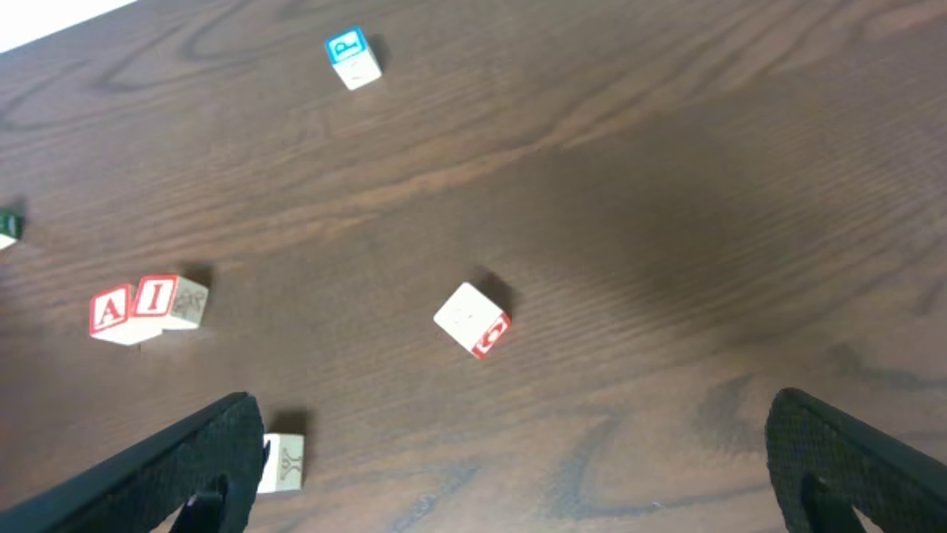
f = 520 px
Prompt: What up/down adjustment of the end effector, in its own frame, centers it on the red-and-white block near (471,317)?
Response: It's 9.3 cm down in the gripper's frame.

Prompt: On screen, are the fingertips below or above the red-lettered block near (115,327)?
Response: The fingertips appear below the red-lettered block near (115,327) in the frame.

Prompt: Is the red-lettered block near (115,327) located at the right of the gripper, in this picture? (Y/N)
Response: N

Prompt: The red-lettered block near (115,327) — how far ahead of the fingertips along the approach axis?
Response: Estimated 21.8 cm.

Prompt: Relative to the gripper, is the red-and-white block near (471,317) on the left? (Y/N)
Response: Y

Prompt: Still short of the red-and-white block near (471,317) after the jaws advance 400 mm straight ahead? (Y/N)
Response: N

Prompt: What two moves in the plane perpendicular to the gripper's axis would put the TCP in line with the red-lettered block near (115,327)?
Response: Shift 26.5 cm left and 12.4 cm down.

